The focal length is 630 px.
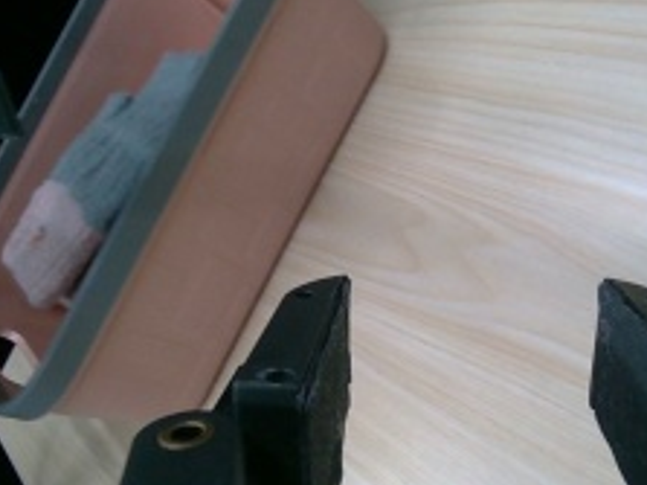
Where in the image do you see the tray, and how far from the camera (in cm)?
(233,47), 28.1 cm

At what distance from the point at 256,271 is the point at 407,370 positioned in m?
0.11

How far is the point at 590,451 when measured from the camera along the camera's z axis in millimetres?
193

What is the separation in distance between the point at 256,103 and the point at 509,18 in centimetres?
12.3

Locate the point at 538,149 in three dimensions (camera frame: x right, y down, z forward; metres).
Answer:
(0.088, -0.038, 0.252)

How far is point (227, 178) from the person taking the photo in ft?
0.99

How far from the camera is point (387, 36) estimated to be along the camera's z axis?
1.142ft

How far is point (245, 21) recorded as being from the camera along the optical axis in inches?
11.04

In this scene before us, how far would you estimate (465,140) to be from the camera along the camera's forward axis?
282 mm

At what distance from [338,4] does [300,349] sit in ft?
0.86

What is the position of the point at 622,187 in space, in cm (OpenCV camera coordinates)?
(10.9, -2.1, 22.0)

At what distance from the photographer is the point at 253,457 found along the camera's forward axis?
7.5cm

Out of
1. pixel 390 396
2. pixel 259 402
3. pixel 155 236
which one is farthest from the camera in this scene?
pixel 155 236

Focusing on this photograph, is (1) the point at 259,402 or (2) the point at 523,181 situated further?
(2) the point at 523,181

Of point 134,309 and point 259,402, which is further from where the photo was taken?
point 134,309

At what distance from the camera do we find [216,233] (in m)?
0.31

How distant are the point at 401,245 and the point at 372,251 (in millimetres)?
17

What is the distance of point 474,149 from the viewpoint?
276 mm
